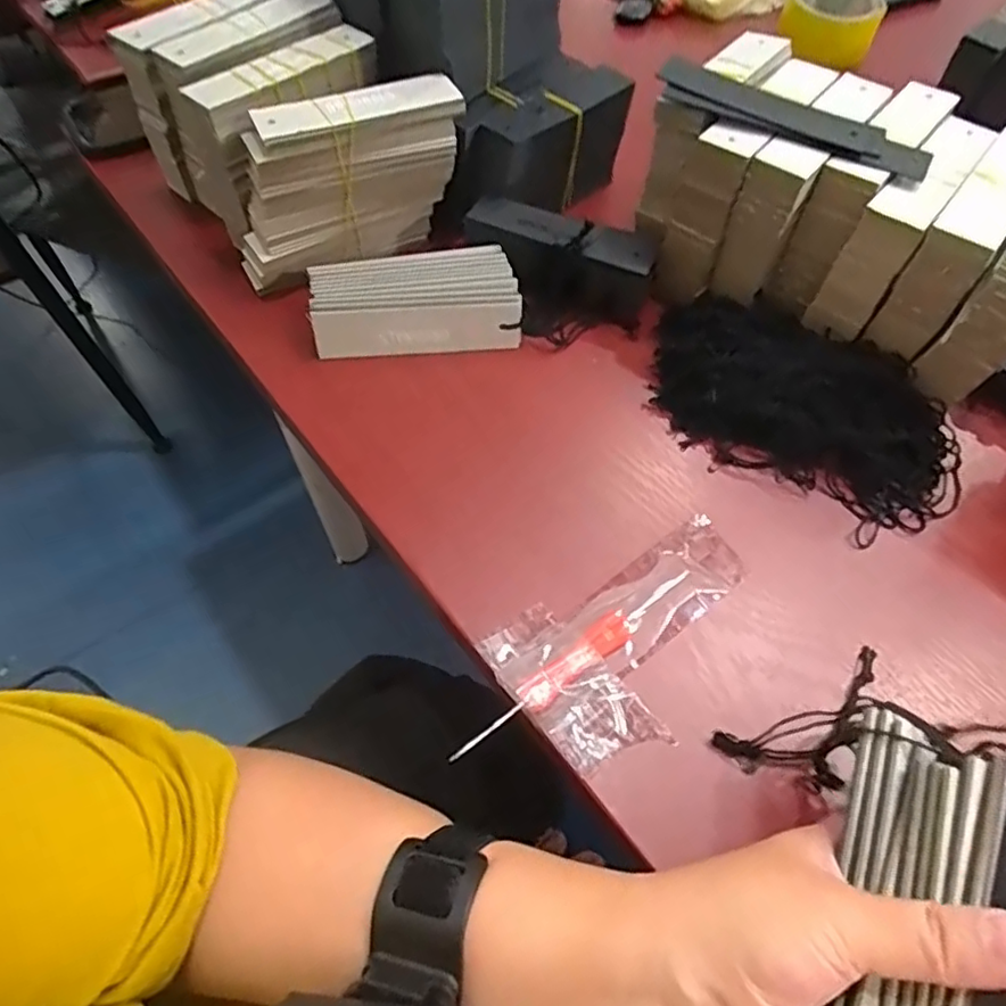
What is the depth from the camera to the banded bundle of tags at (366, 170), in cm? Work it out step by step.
Edges: (242, 140), (456, 140)
Real size across the line of sight ~ 13.7 cm
Size in pixels = 456 - 242 = 214 px
Focal length ~ 660 px
Depth = focal length * real size / size in pixels = 660 * 13.7 / 214 = 42.3 cm
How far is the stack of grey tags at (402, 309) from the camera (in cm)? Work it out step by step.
Edges: (308, 310), (522, 297)
Real size across the line of sight ~ 13.6 cm
Size in pixels = sqrt((522 - 308)**2 + (310 - 297)**2) = 214 px
Depth = focal length * real size / size in pixels = 660 * 13.6 / 214 = 41.9 cm
